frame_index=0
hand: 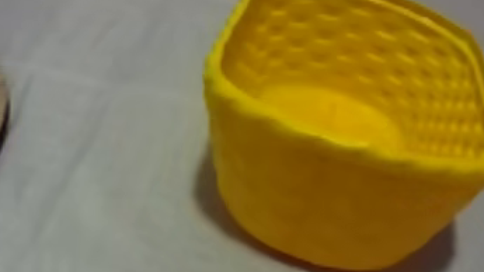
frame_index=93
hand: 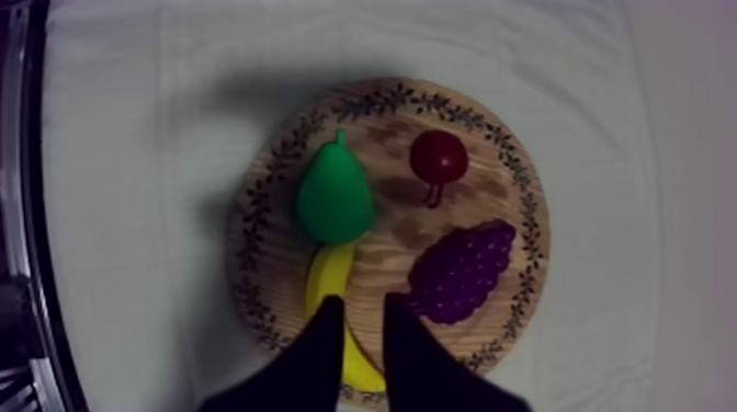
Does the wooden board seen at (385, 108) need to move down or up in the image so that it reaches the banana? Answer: down
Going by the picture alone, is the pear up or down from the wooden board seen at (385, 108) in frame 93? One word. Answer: down
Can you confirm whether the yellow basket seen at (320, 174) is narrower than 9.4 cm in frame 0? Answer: no
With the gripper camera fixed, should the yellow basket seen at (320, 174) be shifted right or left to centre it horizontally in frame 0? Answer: left
